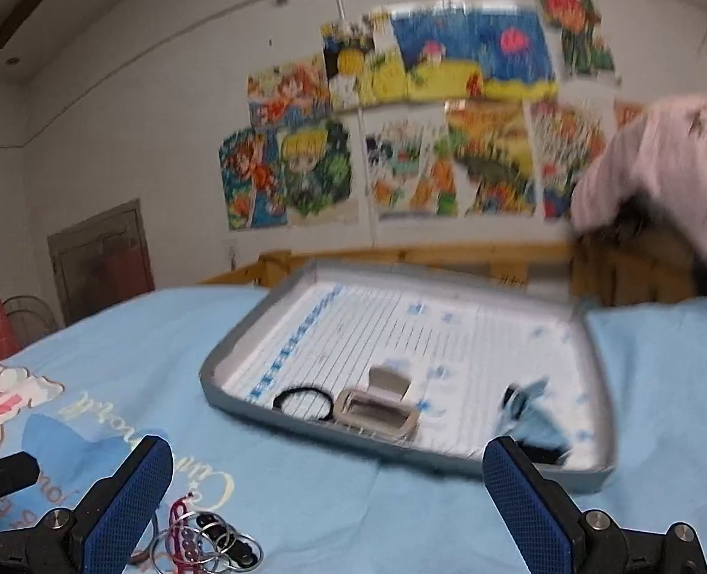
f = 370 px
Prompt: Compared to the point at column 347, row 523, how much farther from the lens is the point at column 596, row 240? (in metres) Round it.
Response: 0.71 metres

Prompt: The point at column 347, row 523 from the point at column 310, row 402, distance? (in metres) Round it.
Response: 0.12 metres

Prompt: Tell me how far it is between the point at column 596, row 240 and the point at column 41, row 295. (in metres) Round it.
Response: 2.87 metres

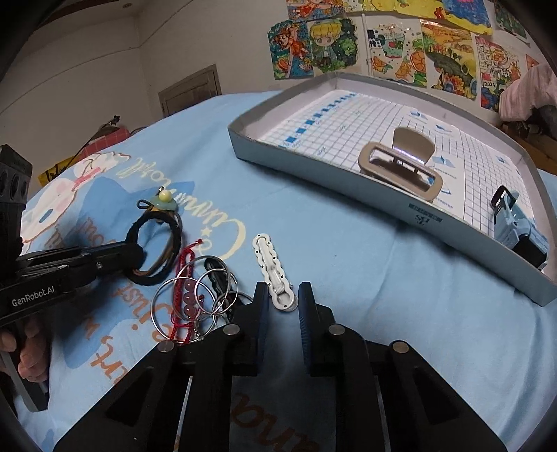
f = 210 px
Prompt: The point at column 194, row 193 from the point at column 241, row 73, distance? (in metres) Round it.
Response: 1.34 metres

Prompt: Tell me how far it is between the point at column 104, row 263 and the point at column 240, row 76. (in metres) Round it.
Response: 1.44 metres

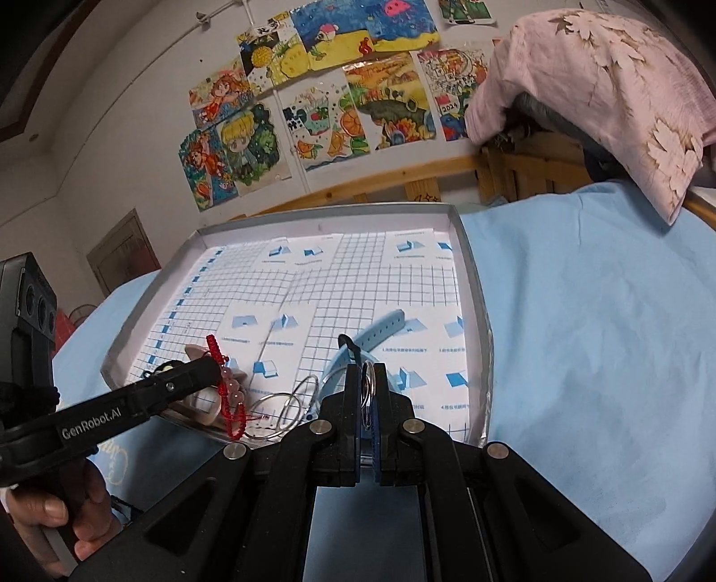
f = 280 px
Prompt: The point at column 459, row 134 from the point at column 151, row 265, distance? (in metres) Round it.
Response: 1.72 metres

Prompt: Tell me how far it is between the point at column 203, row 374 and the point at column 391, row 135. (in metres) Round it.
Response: 0.99 metres

